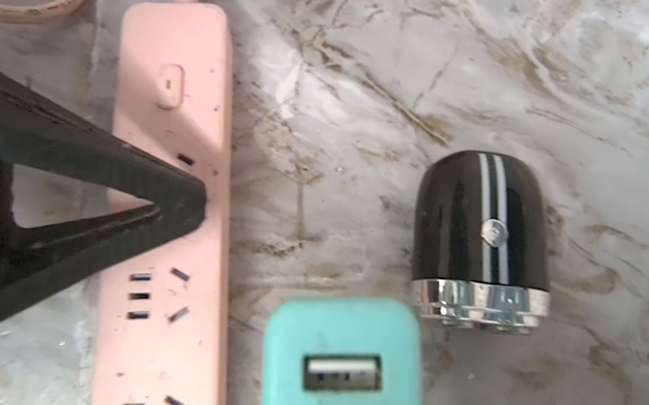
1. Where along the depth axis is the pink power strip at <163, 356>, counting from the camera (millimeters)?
177
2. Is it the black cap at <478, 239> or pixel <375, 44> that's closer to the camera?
black cap at <478, 239>
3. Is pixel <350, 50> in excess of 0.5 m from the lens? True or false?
false
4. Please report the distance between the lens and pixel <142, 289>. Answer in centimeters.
18.1
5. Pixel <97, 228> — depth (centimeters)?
16.0
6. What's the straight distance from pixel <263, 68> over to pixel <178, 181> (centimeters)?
9.6
